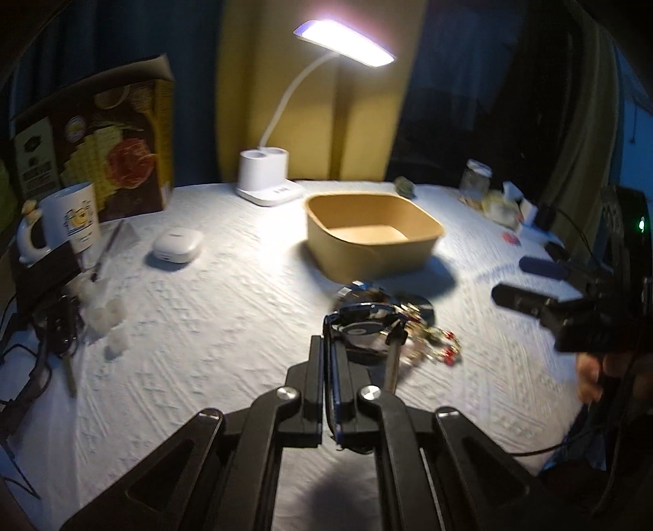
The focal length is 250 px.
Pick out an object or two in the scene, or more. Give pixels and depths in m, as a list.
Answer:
- wristwatch [363, 327]: 0.119 m

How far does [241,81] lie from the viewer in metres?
0.328

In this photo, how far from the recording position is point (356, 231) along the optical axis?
0.340 metres

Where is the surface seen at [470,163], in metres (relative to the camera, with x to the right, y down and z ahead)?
(0.364, -0.284, 0.496)

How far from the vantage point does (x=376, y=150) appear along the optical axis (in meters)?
0.479

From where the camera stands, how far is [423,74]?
1.465 ft

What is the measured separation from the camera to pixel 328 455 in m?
0.134

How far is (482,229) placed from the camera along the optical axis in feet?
1.461

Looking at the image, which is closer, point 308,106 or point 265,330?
point 265,330

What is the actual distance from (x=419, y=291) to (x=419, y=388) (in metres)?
0.122

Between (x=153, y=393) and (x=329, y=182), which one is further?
(x=329, y=182)

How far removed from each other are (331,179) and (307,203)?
29.0cm

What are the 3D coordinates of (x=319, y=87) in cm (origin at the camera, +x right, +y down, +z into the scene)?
(-0.7, -35.5, 36.8)

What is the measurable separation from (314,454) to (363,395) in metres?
0.099

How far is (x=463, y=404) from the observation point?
16.8 cm

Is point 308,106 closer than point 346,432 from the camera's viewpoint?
No

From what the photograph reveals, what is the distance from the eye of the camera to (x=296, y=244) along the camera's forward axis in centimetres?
30.7

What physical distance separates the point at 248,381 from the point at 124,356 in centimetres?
11.2
